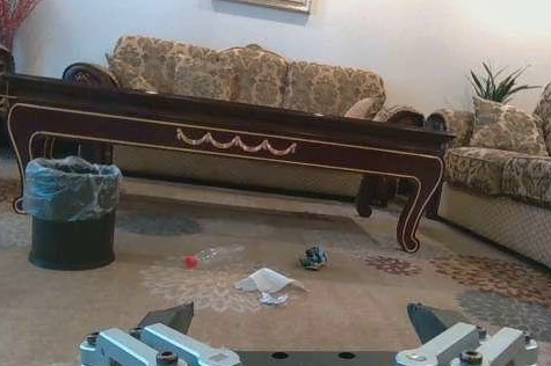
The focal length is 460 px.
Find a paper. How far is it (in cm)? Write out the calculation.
Position in the image: (268, 280)
Opposite edges: (244, 278), (301, 284)
Span in the image = sqrt((301 - 244)**2 + (284 - 278)**2) = 57 px
Actual span ~ 16.6 cm
Depth = focal length * actual span / span in the image = 460 * 16.6 / 57 = 134.0 cm
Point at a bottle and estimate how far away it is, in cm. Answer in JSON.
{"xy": [214, 256], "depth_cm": 139.4}
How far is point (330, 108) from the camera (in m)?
3.413
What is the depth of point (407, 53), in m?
3.821
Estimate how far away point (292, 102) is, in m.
3.429
